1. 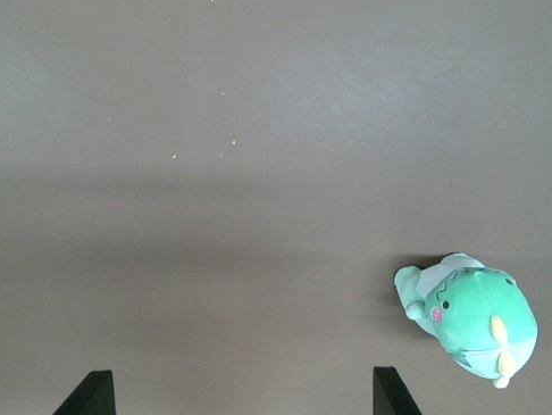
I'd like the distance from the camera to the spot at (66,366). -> 64.5 centimeters
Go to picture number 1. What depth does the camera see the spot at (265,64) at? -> 56.0 centimeters
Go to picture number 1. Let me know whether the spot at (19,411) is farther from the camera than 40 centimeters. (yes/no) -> Yes
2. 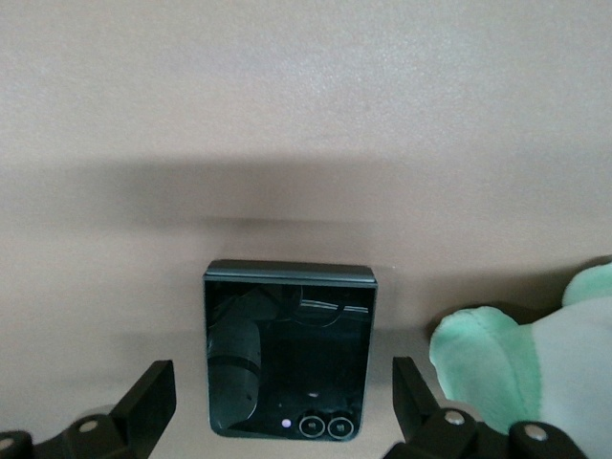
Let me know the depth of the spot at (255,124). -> 14.7 centimeters
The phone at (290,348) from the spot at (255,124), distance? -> 9.5 centimeters
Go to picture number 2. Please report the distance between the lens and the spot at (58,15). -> 13.7 centimeters
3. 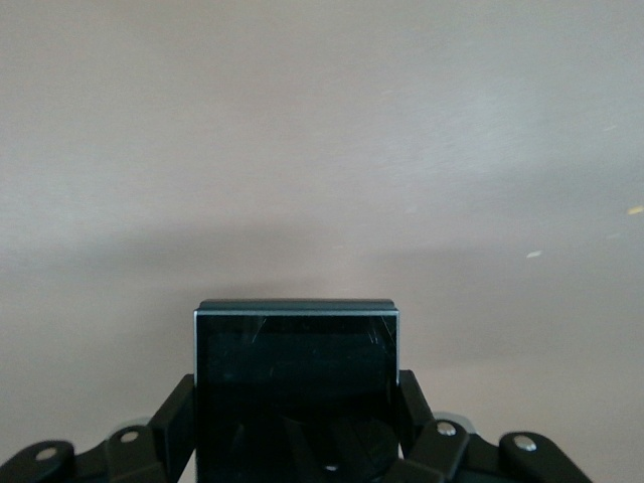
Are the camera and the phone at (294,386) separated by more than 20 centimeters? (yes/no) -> No
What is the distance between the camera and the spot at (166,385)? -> 28.3 centimeters
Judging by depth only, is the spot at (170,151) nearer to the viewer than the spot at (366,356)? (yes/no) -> No
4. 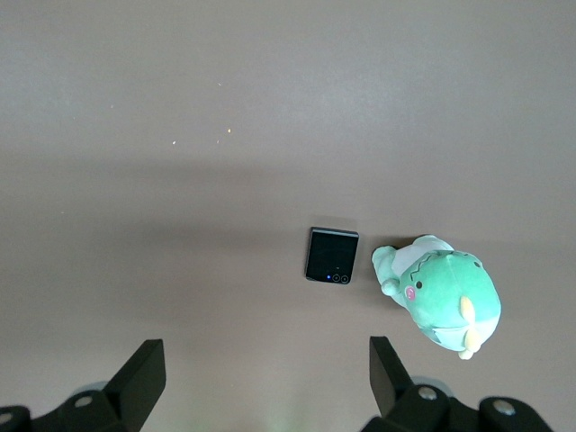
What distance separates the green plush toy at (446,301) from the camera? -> 36.7 centimeters
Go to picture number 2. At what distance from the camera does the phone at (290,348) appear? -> 16.0 centimeters
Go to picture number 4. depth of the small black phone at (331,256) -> 52.9 centimeters
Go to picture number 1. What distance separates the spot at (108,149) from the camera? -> 58.6 centimeters
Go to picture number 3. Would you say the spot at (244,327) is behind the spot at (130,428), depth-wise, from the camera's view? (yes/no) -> Yes
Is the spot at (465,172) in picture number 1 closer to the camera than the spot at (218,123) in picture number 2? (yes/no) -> No
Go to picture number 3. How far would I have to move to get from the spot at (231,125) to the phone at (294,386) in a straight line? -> 19.0 centimeters
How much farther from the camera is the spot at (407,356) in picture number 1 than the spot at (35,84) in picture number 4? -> 14.6 centimeters
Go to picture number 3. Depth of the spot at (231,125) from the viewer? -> 26.4 centimeters
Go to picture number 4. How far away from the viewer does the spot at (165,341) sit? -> 57.7 centimeters
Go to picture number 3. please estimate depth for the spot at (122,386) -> 28.2 centimeters
